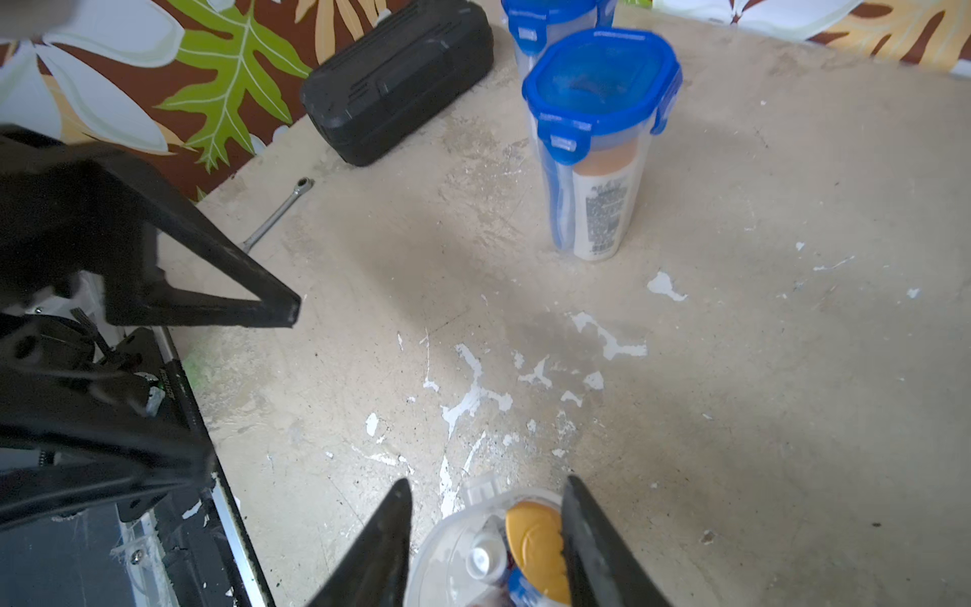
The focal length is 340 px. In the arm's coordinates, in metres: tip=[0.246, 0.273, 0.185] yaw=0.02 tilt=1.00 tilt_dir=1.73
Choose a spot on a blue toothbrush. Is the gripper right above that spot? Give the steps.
Blue toothbrush: at (560, 210)
Spot straight below the gripper: (512, 502)
Gap right in the image: about 0.038 m
Gap up in the image: about 0.190 m
Image right, in the arm's axes = (cos(yaw), sin(yaw)) = (cos(0.02), sin(0.02)) = (1.000, 0.020)
Image up, in the arm's axes = (-sin(yaw), cos(yaw)) = (-0.020, 1.000)
Move = gap right * image right + gap up * image up = 0.038 * (1.000, 0.020) + 0.190 * (-0.020, 1.000) = (0.034, 0.191) m
New position = tip + move = (0.246, 0.273) + (0.034, 0.191) = (0.280, 0.464) m
Length of the move = sqrt(0.034^2 + 0.191^2) = 0.194 m
Lined up (within 0.02 m)? 0.194 >= 0.02, so no
